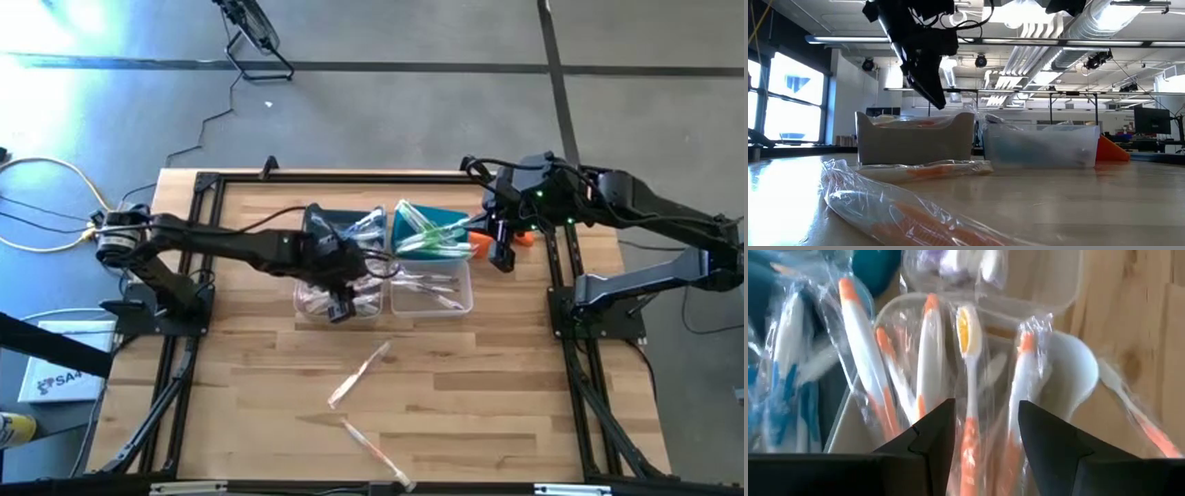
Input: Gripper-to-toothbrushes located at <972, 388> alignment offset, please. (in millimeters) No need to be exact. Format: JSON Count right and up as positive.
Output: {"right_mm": -8, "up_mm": 5}
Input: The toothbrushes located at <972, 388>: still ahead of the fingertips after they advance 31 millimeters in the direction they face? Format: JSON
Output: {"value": false}
